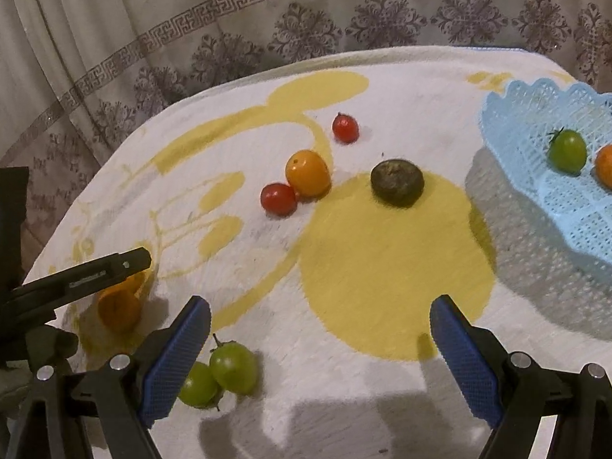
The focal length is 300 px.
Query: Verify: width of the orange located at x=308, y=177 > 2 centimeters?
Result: Yep
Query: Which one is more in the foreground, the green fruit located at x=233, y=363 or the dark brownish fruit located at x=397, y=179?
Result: The green fruit
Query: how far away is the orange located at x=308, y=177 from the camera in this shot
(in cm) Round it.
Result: About 23 centimeters
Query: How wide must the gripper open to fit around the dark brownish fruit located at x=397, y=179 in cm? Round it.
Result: About 4 centimeters
